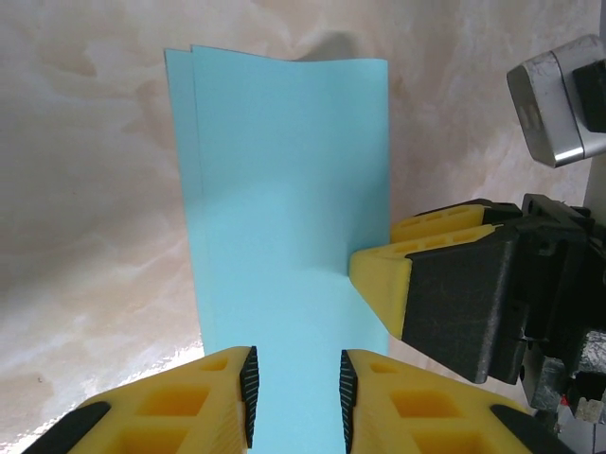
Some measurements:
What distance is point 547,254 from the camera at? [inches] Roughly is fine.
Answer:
Approx. 5in
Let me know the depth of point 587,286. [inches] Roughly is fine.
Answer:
Approx. 5in
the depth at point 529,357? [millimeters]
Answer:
Approx. 143mm
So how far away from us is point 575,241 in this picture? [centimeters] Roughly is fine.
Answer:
Approx. 13cm
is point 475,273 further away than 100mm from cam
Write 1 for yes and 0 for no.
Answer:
1
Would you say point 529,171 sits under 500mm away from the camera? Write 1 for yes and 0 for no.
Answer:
1
